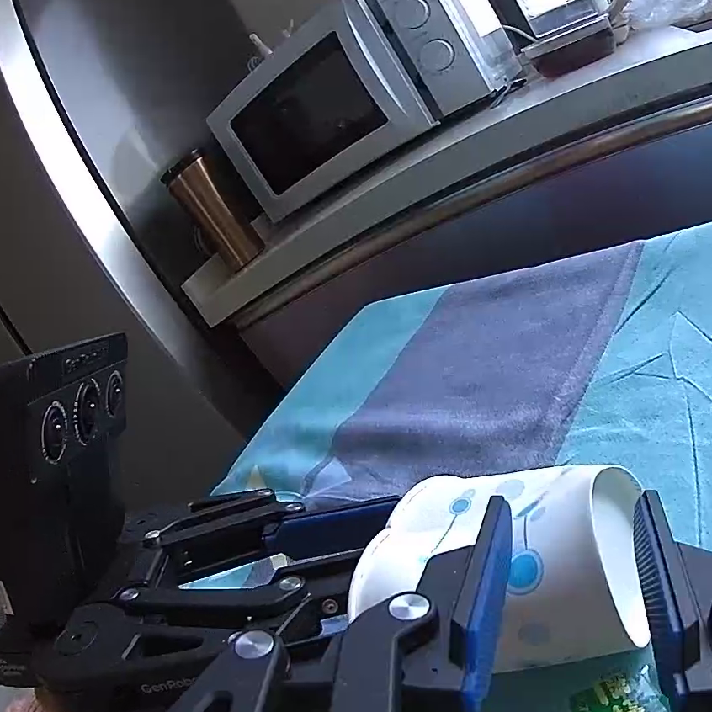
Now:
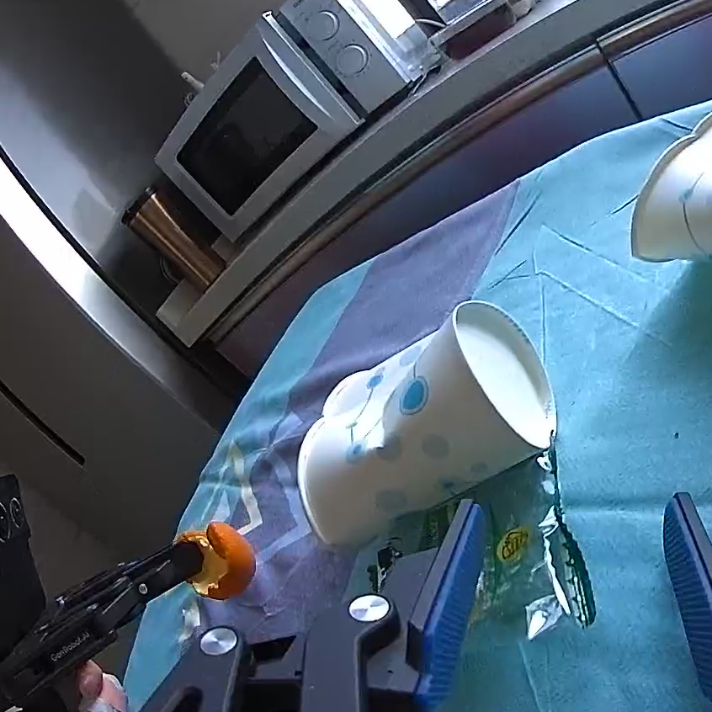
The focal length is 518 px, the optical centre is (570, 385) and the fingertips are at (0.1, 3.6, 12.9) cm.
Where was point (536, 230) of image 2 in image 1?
[670, 316]
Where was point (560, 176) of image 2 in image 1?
[696, 253]
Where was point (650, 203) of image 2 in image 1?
out of view
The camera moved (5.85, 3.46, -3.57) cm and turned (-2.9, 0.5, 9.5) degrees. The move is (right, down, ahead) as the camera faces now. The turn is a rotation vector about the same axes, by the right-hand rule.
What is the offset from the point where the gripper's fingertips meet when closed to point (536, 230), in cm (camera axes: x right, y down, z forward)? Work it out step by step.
Same point in image 1: (670, 316)
Lens distortion: small
With the camera's turn undone = (670, 316) rotated by (2.9, -0.5, -9.5) degrees = (651, 274)
Disparity in x = 651 - 536 = 115 px
Pixels from centre = 651 - 570 = 81 px
Depth = (focal length · move right - pixels from centre · move ahead) / disparity = (518 · 5.85 - 81 · (-3.57)) / 115 = (3030.3 - (-289.17)) / 115 = 3319.47 / 115 = 28.9 cm
Right of the camera ≈ -1.9 cm
Down from the camera ≈ -9.0 cm
Offset = (right, down, depth) - fingertips = (-1.9, -9.0, 28.9) - (0.1, 3.6, 12.9) = (-2.0, -12.6, 16.0) cm
Would the fingertips close on that exact spot? no
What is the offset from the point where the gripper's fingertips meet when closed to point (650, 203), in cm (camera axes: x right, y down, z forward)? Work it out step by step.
Same point in image 1: out of view, so can't triangulate
Depth by eye ≈ 17.2 cm
Right of the camera ≈ 2.8 cm
Down from the camera ≈ -6.4 cm
Offset = (right, down, depth) - fingertips = (2.8, -6.4, 17.2) - (0.1, 3.6, 12.9) = (2.7, -10.0, 4.3) cm
Would the fingertips close on that exact spot? no
